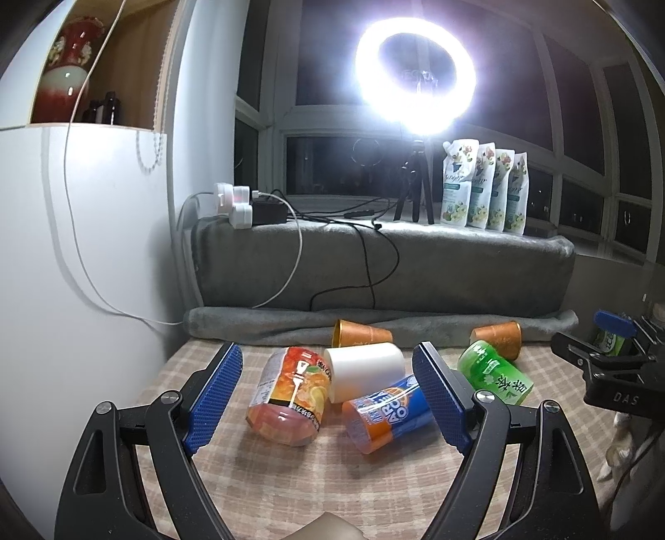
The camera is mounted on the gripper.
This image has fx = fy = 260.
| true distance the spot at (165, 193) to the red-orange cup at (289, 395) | 41.4 cm |
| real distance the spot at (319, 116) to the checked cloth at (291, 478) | 118.7 cm |
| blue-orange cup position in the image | (389, 418) |
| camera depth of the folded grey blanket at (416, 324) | 40.4 cm |
